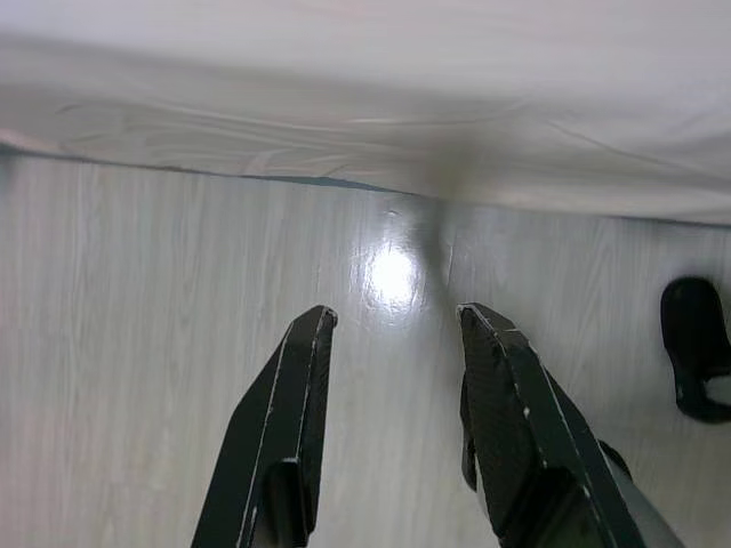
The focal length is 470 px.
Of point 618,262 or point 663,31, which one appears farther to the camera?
point 618,262

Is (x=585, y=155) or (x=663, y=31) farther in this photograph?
(x=585, y=155)

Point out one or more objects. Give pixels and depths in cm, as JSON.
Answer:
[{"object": "pale wood floor", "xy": [150, 343], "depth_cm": 73.7}]

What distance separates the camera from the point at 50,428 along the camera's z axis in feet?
2.494

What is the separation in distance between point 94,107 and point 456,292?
1.594 ft

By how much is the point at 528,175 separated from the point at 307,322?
1.000 feet

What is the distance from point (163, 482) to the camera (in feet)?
2.370

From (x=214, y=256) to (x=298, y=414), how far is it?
2.263 ft

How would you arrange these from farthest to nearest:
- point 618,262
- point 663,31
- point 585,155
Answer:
point 618,262, point 585,155, point 663,31

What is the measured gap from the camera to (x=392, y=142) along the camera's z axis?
33.1 cm

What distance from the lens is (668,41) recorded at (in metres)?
0.246

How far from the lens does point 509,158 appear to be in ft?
1.070

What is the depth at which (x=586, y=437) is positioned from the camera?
6.9 centimetres

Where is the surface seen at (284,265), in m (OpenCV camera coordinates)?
(-0.129, -0.012, 0.706)

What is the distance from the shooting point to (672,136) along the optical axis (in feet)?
0.890

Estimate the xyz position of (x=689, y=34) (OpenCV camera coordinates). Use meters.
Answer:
(0.166, -0.124, 0.244)

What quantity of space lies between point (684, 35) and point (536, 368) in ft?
0.839

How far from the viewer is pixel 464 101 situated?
270mm
